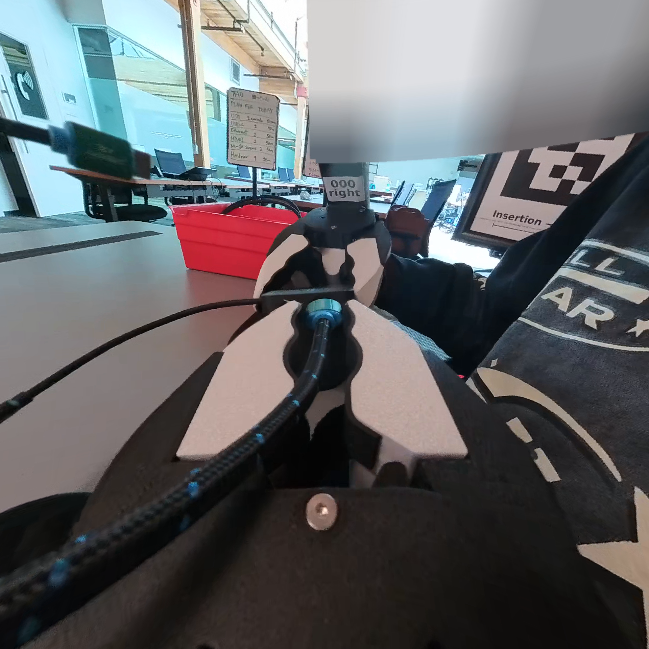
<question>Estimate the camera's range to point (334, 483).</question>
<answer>Approximately 6.6 in</answer>
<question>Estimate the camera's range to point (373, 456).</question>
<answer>Approximately 2.8 in</answer>
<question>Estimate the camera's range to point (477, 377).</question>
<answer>Approximately 8.4 in</answer>
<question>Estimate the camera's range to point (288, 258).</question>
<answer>Approximately 9.3 in</answer>
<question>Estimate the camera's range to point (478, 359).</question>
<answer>Approximately 12.2 in</answer>
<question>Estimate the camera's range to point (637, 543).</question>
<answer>Approximately 3.7 in</answer>
